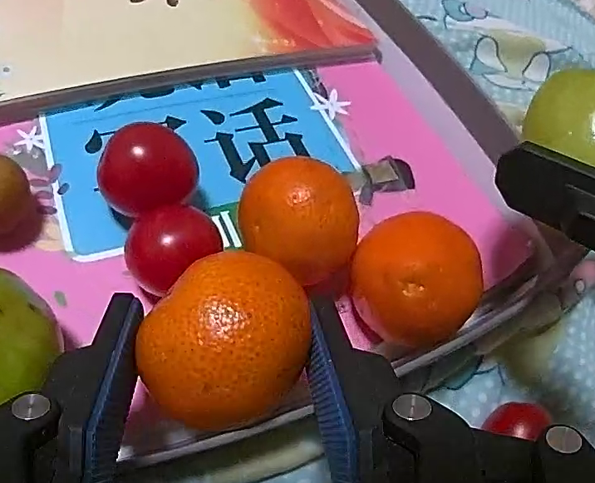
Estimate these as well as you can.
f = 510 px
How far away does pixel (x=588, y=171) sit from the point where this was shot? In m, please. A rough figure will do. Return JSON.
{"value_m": 0.11}
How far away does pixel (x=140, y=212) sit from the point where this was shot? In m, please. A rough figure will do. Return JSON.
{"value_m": 0.15}
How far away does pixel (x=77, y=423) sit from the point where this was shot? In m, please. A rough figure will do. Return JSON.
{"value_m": 0.07}
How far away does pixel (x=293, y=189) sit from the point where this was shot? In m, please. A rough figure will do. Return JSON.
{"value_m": 0.14}
